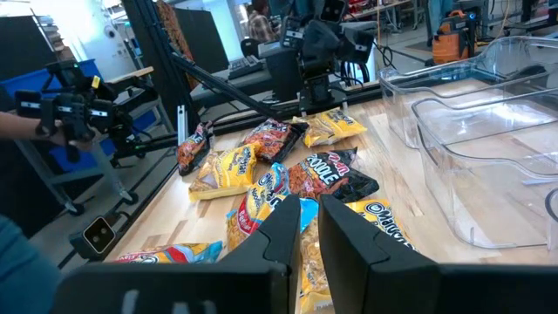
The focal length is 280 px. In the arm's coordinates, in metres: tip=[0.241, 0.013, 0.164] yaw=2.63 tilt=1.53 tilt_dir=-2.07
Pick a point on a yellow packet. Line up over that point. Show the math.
Yellow packet: pixel (223, 180)
Where the gripper would land: below the picture
Offset right in the picture ≈ -0.147 m
Offset up in the picture ≈ 0.331 m
Picture right, in the arm's axes = (cos(yaw), sin(yaw)) = (cos(2.63), sin(2.63)) = (-0.872, 0.490)
Picture up, in the arm's axes = (-sin(yaw), cos(yaw)) = (-0.490, -0.872)
Move = offset right × picture right + offset up × picture up = -0.147 × (-0.872, 0.490) + 0.331 × (-0.490, -0.872) = (-0.034, -0.361) m
New position = tip + move = (0.241, 0.013) + (-0.034, -0.361) = (0.207, -0.348) m
Distance to move = √((-0.034)² + (-0.361)²) = 0.363 m
Lined up before moving (within 0.02 m)? 0.363 ≥ 0.02, so no
